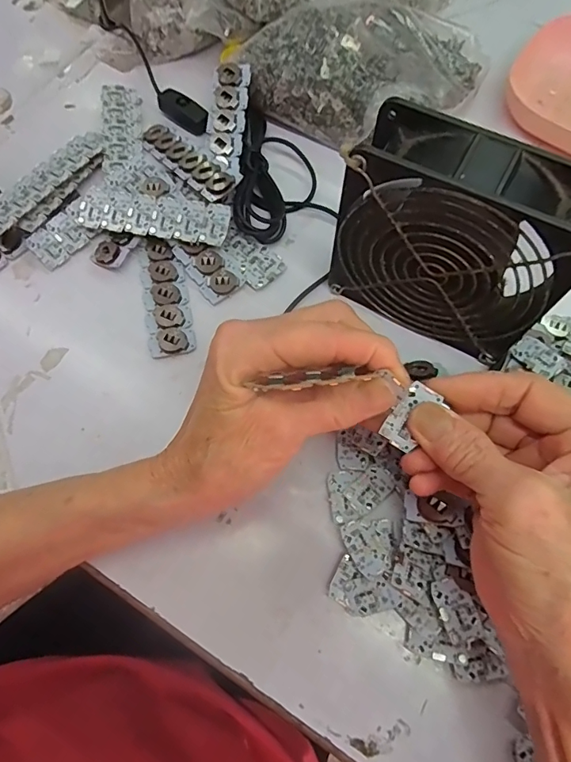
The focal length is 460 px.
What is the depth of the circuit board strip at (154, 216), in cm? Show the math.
Endpoints: (80, 202), (230, 225)
Actual size ≈ 10.5 cm
Size in pixels = √((230 − 80)² + (225 − 202)²) = 152 px
Depth = focal length × actual size / size in pixels = 460 × 10.5 / 152 = 31.8 cm
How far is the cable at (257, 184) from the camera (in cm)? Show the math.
Endpoints: (259, 109), (260, 243)
Actual size ≈ 9.9 cm
Size in pixels = √((260 − 259)² + (243 − 109)²) = 134 px
Depth = focal length × actual size / size in pixels = 460 × 9.9 / 134 = 34.0 cm
